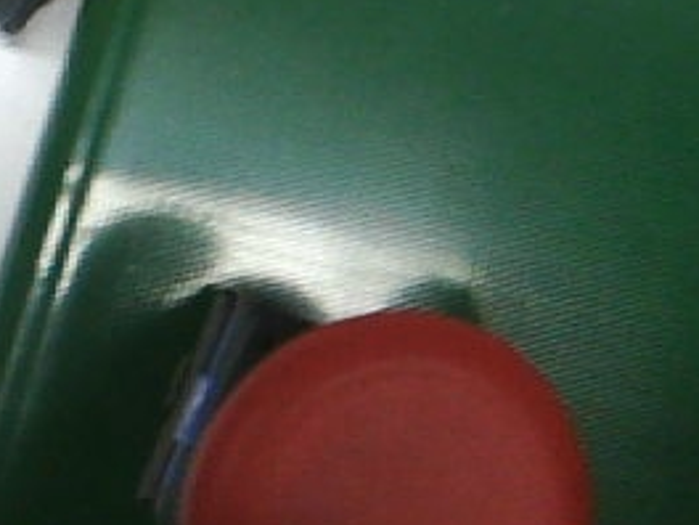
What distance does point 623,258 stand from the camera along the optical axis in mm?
204

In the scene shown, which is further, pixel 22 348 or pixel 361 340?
pixel 22 348

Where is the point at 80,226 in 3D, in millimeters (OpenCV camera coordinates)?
(-39, -5, 192)

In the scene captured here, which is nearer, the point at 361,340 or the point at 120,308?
the point at 361,340

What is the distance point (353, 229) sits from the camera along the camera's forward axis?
0.198m

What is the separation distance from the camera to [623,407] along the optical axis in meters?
0.205

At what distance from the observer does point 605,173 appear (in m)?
0.204

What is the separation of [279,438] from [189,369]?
6.1 cm

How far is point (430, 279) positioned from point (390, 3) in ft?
0.140

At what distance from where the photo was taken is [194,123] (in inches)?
7.64

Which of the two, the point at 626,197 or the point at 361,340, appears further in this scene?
the point at 626,197

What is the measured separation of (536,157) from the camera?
0.663 feet

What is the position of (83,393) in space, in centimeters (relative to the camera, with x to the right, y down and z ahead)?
(-3.8, 1.8, 19.2)

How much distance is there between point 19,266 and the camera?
19.3 centimetres

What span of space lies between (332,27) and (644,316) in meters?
0.067

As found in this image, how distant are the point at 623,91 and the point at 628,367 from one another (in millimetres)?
43

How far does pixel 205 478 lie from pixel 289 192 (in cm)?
7.1

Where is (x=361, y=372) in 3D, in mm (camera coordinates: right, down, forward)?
(1, 11, 133)

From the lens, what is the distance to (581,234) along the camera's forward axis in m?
0.204

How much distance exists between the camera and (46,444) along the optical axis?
0.626ft
